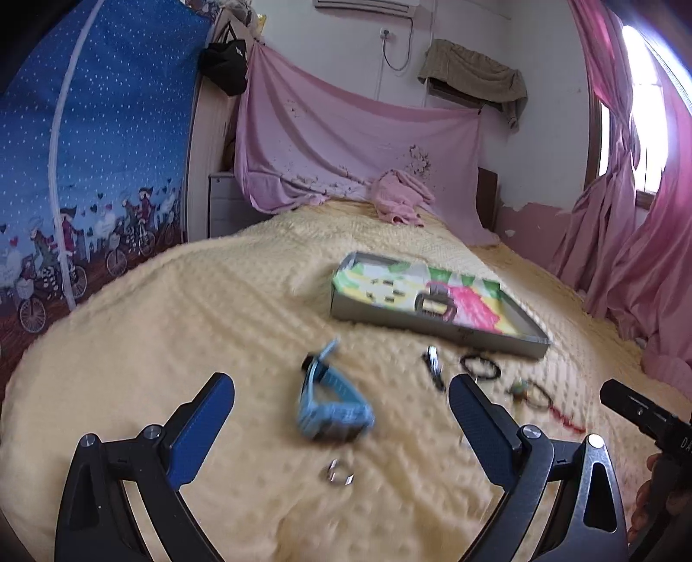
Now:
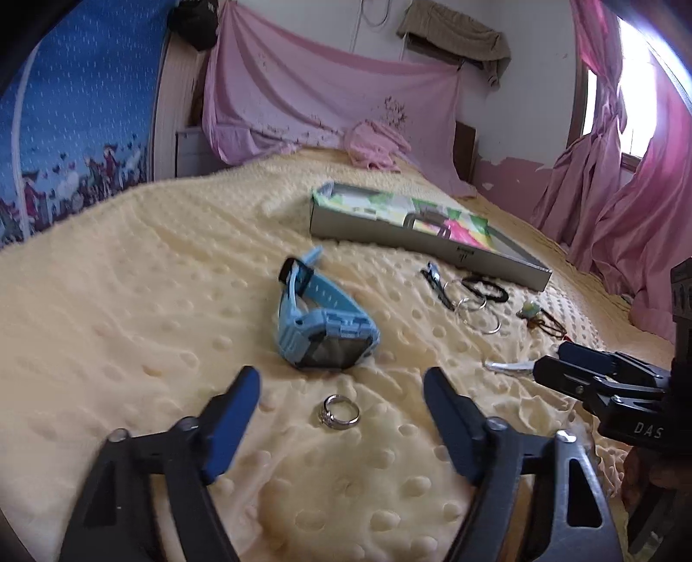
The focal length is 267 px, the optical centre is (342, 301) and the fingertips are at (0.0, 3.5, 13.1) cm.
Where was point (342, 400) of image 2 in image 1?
[342, 465]
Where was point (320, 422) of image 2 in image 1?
[325, 480]
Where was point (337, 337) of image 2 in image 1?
[339, 426]
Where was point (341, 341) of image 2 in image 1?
[343, 427]
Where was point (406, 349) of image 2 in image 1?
[395, 429]
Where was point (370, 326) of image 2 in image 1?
[365, 417]
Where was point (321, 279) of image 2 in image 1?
[334, 373]
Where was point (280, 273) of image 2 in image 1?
[302, 364]
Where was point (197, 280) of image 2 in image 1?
[237, 366]
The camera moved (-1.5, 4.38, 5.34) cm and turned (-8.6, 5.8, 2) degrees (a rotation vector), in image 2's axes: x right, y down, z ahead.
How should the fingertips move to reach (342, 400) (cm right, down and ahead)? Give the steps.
In image 1: (342, 465)
Lens distortion: large, but it has little effect on this depth
With the camera's turn undone = (342, 465) rotated by (8.6, -5.8, -2) degrees = (321, 415)
Disparity in x = 321 − 342 = -21 px
Pixels from centre = 321 − 342 = -21 px
Depth = (focal length × move right − pixels from centre × move ahead) ÷ disparity = (267 × (-1.5) − (-21) × 5.34) ÷ (-21) = (-400.5 − (-112.14)) ÷ (-21) = -288.36 ÷ (-21) = 13.7 cm
Right of the camera ≈ 0.0 cm
Down from the camera ≈ 5.4 cm
Offset = (right, down, depth) − fingertips = (0.0, 5.4, 13.7) − (0.0, 3.5, 13.1) = (0.0, 1.9, 0.6) cm
Would the fingertips close on that exact spot? no
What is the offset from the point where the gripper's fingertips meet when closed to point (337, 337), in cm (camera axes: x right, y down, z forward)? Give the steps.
In image 1: (339, 426)
Lens distortion: too large to triangulate
Depth ≈ 13.7 cm
Right of the camera = (x − centre x) × depth ÷ focal length = (337 − 342) × 13.7 ÷ 267 = -0.3 cm
Down from the camera = (y − centre y) × depth ÷ focal length = (337 − 301) × 13.7 ÷ 267 = 1.8 cm
Offset = (right, down, depth) − fingertips = (-0.3, 1.8, 13.7) − (0.0, 3.5, 13.1) = (-0.3, -1.7, 0.6) cm
Would the fingertips close on that exact spot? maybe
